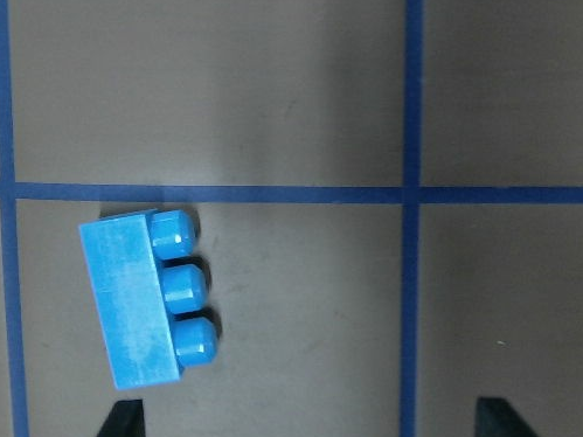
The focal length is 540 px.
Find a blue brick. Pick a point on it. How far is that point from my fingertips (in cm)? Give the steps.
Where the fingertips would meet: at (312, 405), depth ≈ 16.0 cm
Blue brick: at (133, 304), depth ≈ 29.3 cm
Ahead = object depth − fingertip depth = 29.3 − 16.0 = 13.3 cm
Right of the fingertips ≈ -8.6 cm
Down from the fingertips ≈ -0.7 cm
Distance = √(ahead² + right² + down²) = √(13.3² + (-8.6)² + (-0.7)²) = 15.9 cm
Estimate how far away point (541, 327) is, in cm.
32.3
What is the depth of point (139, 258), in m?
0.29
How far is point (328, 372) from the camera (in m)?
0.33
